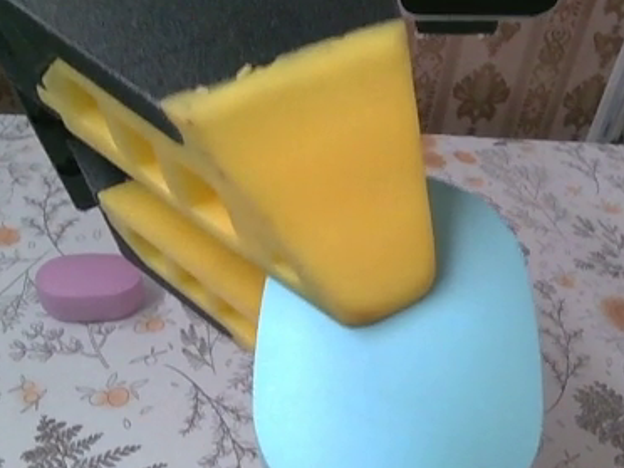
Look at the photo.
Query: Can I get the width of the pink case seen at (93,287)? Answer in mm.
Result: Best guess: 42 mm.
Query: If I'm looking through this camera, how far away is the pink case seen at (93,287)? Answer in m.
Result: Depth: 0.384 m.
